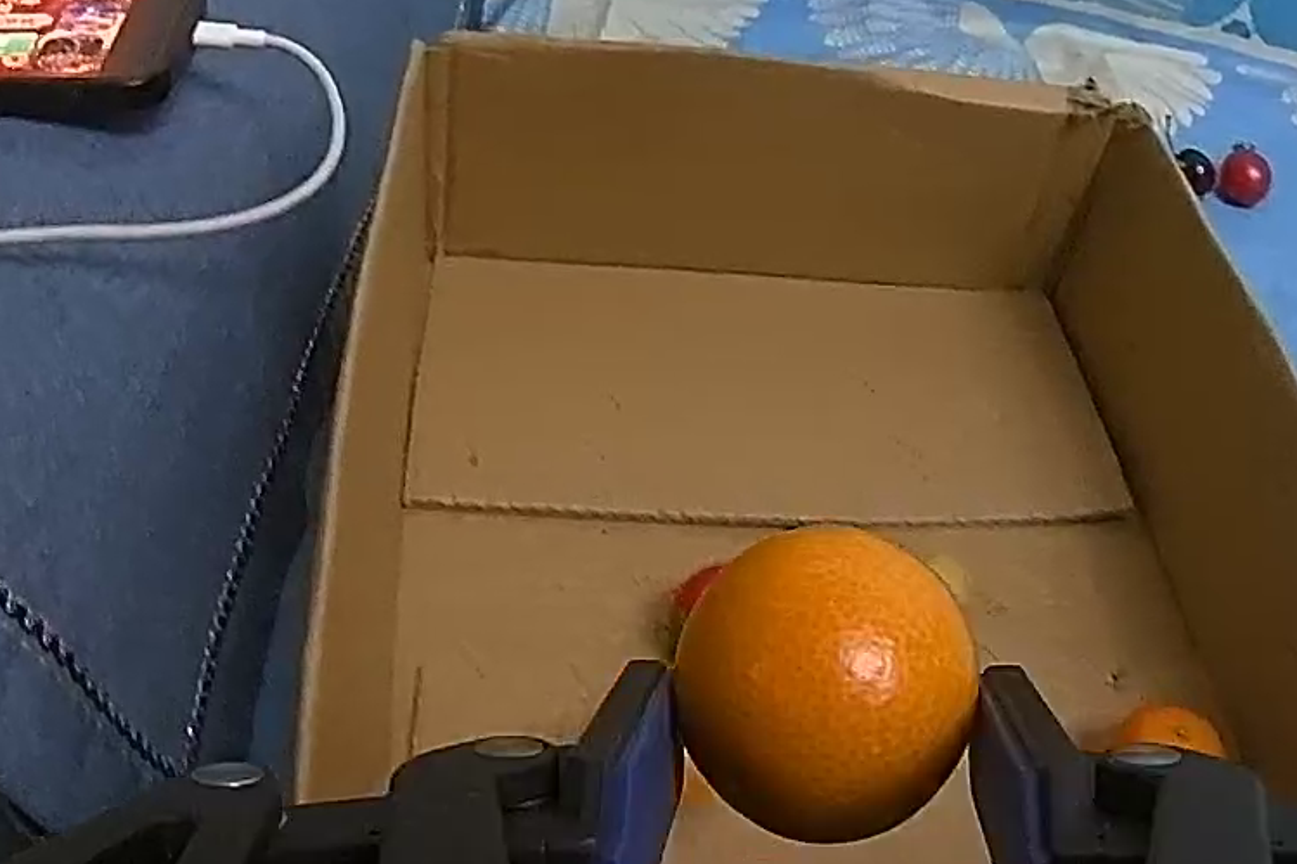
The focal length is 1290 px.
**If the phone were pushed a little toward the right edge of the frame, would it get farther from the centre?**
no

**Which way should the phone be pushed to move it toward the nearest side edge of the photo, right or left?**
left

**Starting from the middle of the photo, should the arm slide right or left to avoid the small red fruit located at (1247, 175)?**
left

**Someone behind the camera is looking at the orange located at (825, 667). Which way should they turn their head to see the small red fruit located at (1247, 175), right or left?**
right

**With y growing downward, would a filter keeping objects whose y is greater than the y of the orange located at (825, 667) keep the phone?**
no

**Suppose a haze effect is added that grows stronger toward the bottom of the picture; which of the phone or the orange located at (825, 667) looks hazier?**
the orange

